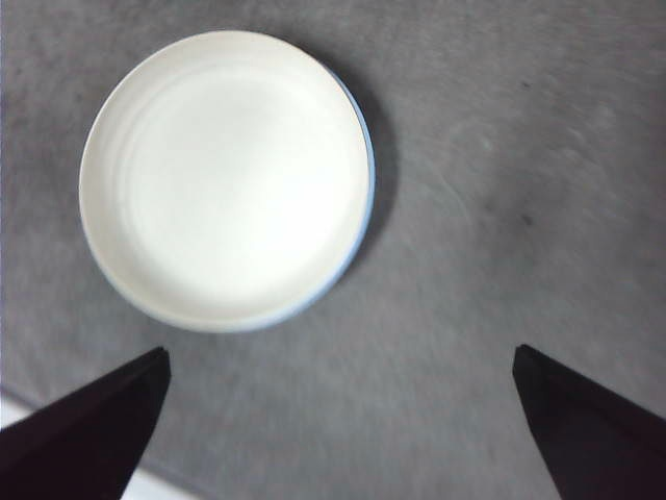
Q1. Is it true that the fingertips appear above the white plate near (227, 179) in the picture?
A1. No.

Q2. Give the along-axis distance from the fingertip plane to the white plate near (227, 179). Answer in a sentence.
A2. Along the tool axis, the white plate near (227, 179) sits beyond the tool tip by 22.6 centimeters.

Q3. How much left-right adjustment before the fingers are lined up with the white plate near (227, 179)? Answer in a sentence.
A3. To line the gripper up with the white plate near (227, 179), it needs to move 8.2 centimeters to the left.

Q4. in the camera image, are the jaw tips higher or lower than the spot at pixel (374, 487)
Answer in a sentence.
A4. In the camera image, the jaw tips appear higher than the spot at pixel (374, 487).

